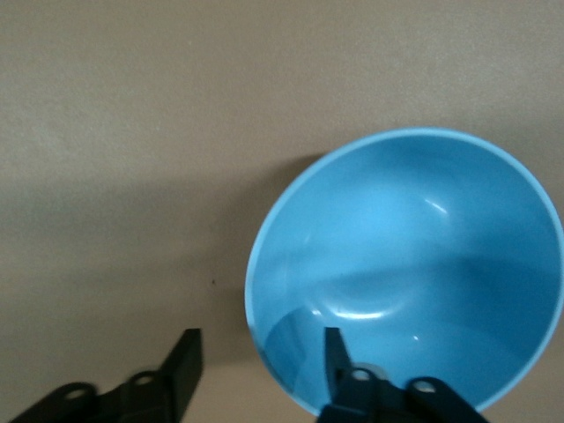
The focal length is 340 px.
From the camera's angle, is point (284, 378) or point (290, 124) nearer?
point (284, 378)

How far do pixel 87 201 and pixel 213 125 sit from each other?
7.9 cm

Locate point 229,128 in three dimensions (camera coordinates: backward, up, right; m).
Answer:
(-0.177, 0.045, -0.029)

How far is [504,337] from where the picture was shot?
159 mm

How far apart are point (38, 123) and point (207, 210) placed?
9.6cm

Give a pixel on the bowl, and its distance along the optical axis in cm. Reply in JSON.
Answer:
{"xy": [413, 256], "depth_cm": 18.3}

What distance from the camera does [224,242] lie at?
0.189m

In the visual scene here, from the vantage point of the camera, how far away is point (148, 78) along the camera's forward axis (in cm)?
17.1

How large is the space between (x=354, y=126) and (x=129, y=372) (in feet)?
0.631

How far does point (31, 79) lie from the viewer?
6.64 inches

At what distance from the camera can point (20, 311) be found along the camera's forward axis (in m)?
0.191

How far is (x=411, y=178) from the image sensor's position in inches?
6.61

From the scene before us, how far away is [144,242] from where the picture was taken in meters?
0.187

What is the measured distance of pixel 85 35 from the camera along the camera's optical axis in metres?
0.166

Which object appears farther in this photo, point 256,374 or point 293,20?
point 256,374

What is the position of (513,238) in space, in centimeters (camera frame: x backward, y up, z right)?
(-15.3, -1.0, 10.3)

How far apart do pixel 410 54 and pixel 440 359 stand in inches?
6.14
